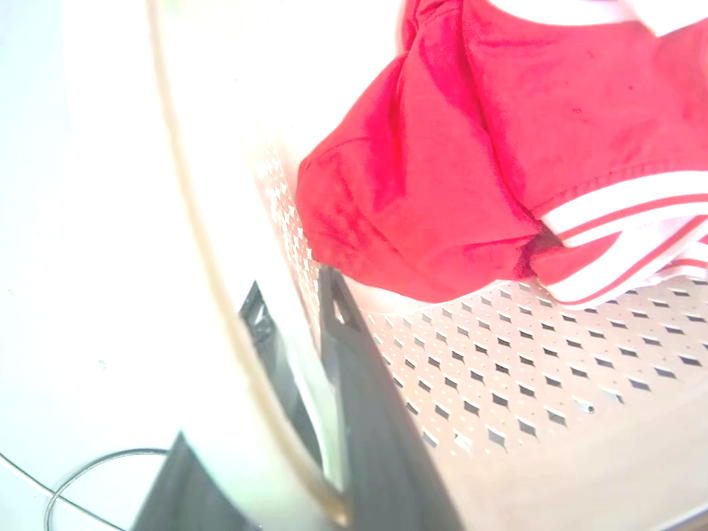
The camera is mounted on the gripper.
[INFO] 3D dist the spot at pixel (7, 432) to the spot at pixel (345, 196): 57.4 cm
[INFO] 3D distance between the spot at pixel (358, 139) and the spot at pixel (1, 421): 59.6 cm
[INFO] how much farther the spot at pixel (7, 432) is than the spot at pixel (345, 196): 20.6 cm
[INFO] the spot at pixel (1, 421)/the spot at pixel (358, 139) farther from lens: the spot at pixel (1, 421)
